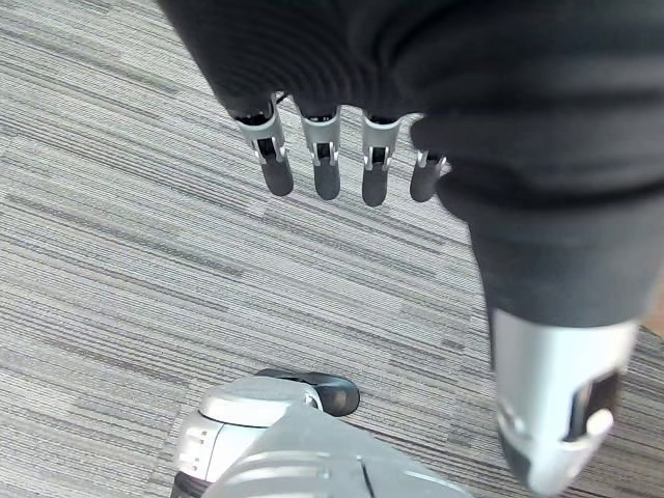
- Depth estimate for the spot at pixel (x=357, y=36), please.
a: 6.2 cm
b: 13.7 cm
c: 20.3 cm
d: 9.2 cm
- a: 6.2 cm
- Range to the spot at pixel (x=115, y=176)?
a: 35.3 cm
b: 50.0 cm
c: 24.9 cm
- b: 50.0 cm
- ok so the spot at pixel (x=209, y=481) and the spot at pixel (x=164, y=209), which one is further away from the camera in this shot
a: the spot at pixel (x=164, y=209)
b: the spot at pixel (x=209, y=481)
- a: the spot at pixel (x=164, y=209)
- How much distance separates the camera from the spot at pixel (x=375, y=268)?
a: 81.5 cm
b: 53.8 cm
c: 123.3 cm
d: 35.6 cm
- b: 53.8 cm
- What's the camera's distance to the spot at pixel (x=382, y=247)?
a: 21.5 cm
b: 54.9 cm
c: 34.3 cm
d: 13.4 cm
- b: 54.9 cm
